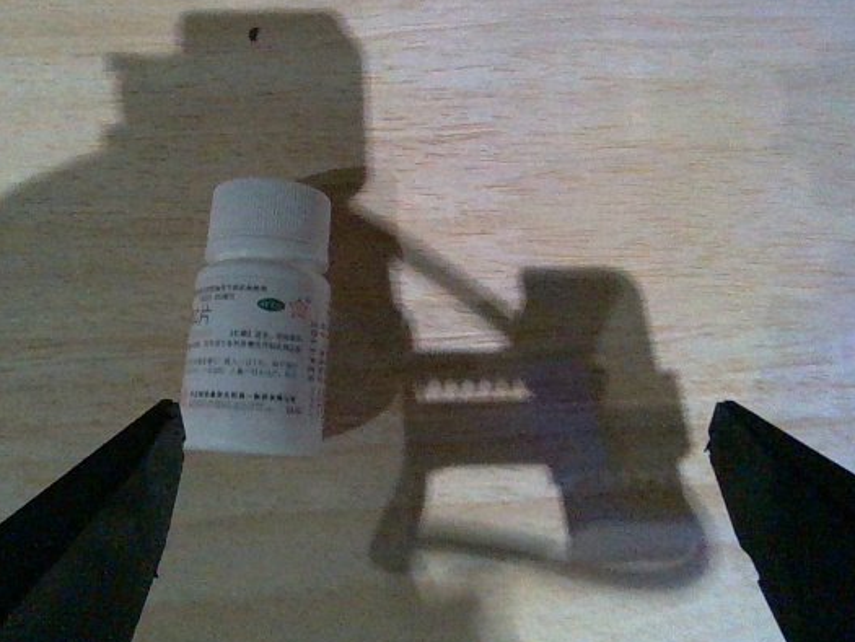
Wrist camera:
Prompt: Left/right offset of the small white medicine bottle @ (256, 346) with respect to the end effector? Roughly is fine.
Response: Left: 4 centimetres

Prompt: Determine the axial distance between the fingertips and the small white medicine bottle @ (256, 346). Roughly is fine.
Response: 3 centimetres

